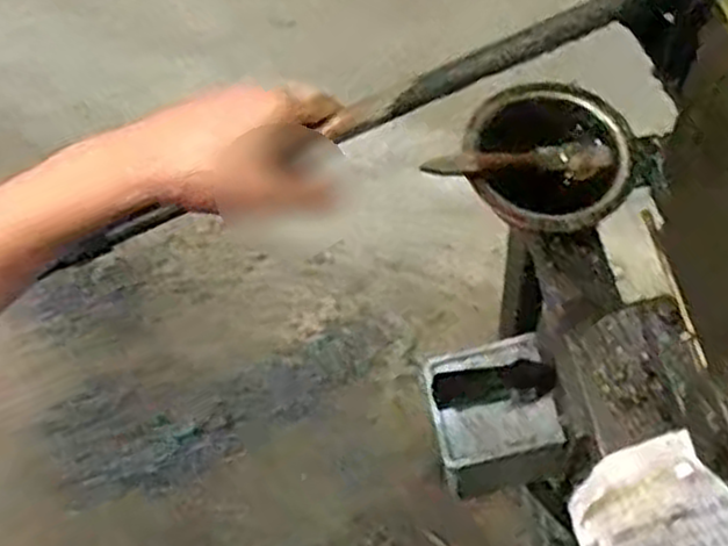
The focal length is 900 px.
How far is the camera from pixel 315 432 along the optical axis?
1373 millimetres

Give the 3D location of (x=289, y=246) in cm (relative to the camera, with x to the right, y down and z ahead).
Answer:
(-11.4, -4.8, 154.5)

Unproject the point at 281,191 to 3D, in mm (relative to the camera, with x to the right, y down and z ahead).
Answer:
(-129, -141, 1544)

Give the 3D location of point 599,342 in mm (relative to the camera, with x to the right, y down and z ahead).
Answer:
(175, 51, 659)

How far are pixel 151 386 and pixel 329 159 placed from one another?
443 millimetres

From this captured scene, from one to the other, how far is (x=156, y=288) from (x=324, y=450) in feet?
1.289

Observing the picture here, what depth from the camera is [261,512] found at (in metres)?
1.347

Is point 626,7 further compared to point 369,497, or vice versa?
point 369,497

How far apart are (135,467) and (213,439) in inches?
4.25

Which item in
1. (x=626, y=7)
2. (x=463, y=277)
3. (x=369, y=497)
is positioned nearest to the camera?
(x=626, y=7)

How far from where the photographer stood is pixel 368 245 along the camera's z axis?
1.524 meters

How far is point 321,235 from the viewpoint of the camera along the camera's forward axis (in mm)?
1524

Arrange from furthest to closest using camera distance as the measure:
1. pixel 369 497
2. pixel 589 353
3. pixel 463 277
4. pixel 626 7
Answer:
pixel 463 277 > pixel 369 497 > pixel 589 353 > pixel 626 7

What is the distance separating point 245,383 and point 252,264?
204 mm

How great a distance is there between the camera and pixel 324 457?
4.461 ft

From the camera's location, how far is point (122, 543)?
4.404 feet

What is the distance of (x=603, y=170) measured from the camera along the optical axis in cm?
68.6

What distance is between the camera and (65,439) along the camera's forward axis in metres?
1.422

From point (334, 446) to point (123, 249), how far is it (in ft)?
1.553

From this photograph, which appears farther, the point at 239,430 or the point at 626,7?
the point at 239,430

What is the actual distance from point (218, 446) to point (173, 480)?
72 millimetres

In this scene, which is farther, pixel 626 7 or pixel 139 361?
pixel 139 361

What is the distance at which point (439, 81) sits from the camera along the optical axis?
0.517m
